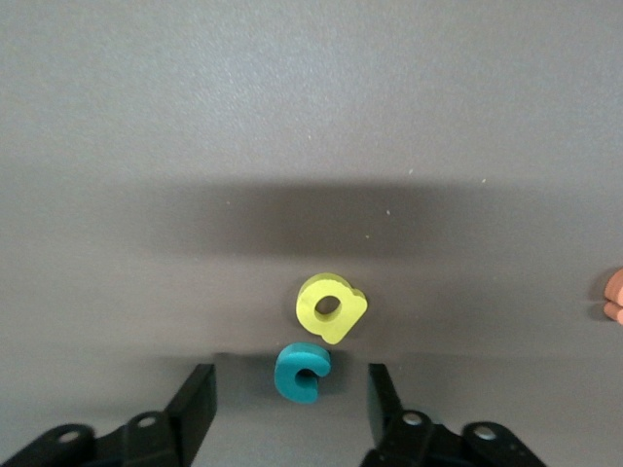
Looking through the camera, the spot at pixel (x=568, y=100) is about 13.9 centimeters away.
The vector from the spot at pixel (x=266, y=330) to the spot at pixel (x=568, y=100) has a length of 14.8 centimeters.
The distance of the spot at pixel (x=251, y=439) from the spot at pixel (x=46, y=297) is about 10.9 centimeters.
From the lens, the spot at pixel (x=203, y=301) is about 15.7 centimeters away.
